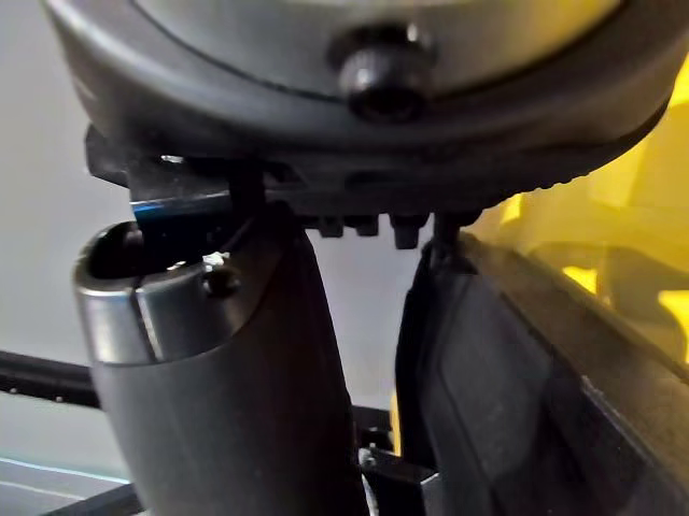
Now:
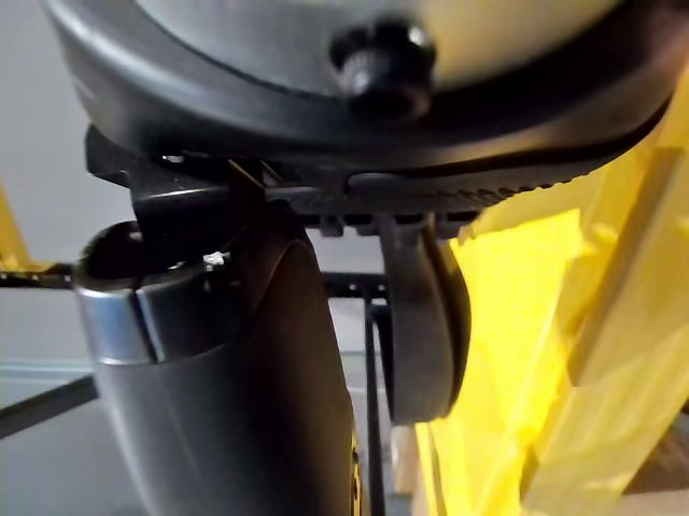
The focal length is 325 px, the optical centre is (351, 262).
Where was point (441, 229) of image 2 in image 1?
on the gripper
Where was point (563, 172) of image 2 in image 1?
on the gripper
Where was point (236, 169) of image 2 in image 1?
on the gripper
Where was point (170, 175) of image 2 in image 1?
on the gripper
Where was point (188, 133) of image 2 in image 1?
on the gripper
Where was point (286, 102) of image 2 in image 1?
moved
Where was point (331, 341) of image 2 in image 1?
on the gripper
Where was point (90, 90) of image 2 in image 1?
on the gripper
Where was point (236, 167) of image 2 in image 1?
on the gripper
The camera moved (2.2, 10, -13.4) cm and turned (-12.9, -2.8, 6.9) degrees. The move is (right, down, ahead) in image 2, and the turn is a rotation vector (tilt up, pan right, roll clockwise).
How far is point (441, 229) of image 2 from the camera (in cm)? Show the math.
Same point in image 1: it moves with the camera, so can't triangulate
Estimated depth ≈ 9.3 cm
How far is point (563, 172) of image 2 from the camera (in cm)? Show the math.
Same point in image 1: it moves with the camera, so can't triangulate
Estimated depth ≈ 6.1 cm
